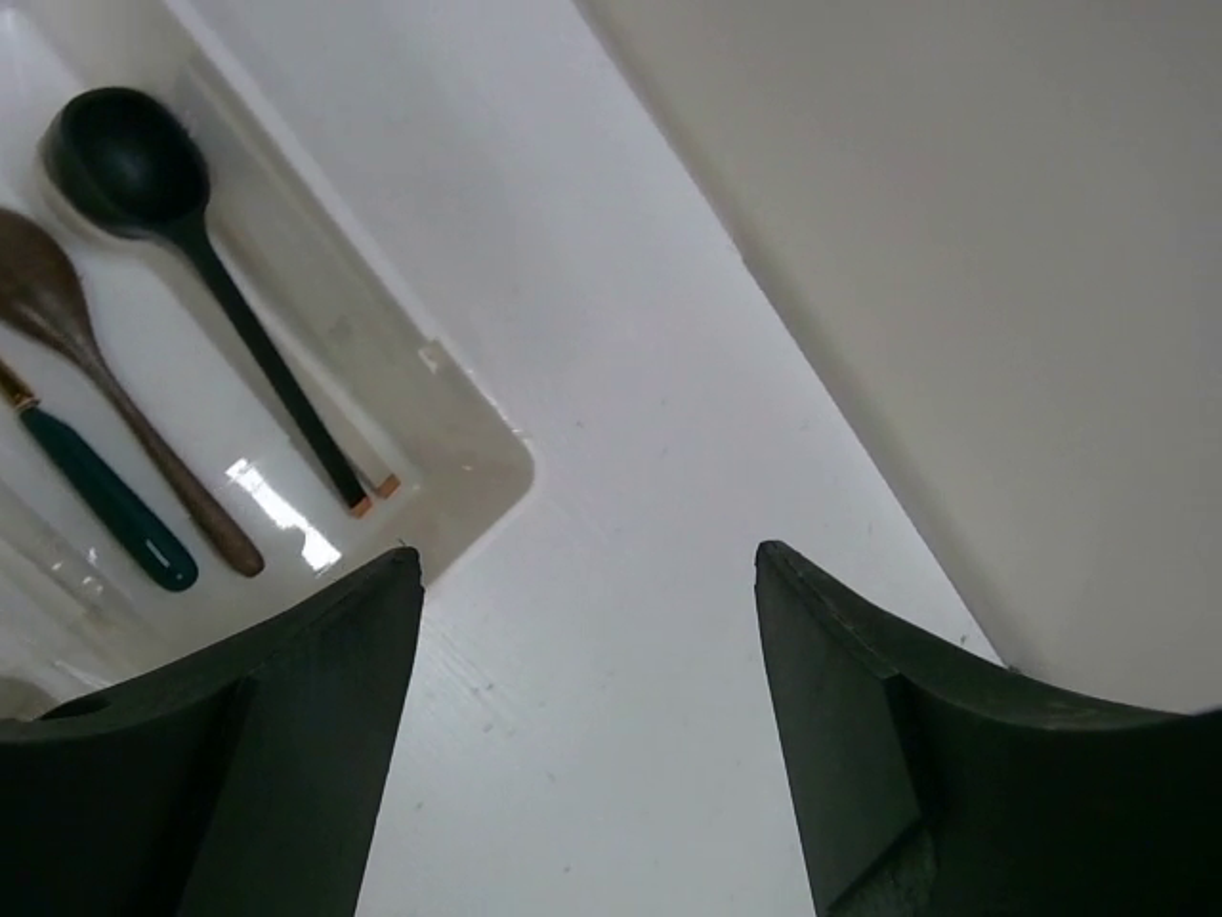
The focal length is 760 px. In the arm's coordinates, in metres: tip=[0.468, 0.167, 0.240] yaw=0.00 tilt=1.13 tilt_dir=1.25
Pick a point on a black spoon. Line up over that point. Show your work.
Black spoon: pixel (193, 251)
Where the gripper would land: (331, 574)
Offset right in the image ≈ -0.064 m
Offset up in the image ≈ 0.114 m
Image right, in the arm's axes = (cos(yaw), sin(yaw)) = (cos(0.00), sin(0.00)) = (1.000, 0.000)
Image up, in the arm's axes = (-sin(yaw), cos(yaw)) = (0.000, 1.000)
Move = offset right × image right + offset up × image up = -0.064 × (1.000, 0.000) + 0.114 × (0.000, 1.000) = (-0.064, 0.114) m
New position = tip + move = (0.468, 0.167) + (-0.064, 0.114) = (0.404, 0.281) m
Distance to move = √((-0.064)² + 0.114²) = 0.131 m
Lined up before the move (within 0.02 m)? 0.131 ≥ 0.02, so no
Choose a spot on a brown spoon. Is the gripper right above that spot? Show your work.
Brown spoon: pixel (109, 386)
Where the gripper would land: (331, 574)
Offset right in the image ≈ -0.085 m
Offset up in the image ≈ 0.069 m
Image right, in the arm's axes = (cos(yaw), sin(yaw)) = (cos(0.00), sin(0.00)) = (1.000, 0.000)
Image up, in the arm's axes = (-sin(yaw), cos(yaw)) = (0.000, 1.000)
Move = offset right × image right + offset up × image up = -0.085 × (1.000, 0.000) + 0.069 × (0.000, 1.000) = (-0.085, 0.069) m
New position = tip + move = (0.468, 0.167) + (-0.085, 0.069) = (0.383, 0.236) m
Distance to move = √((-0.085)² + 0.069²) = 0.109 m
Lined up (within 0.02 m)? 0.109 ≥ 0.02, so no
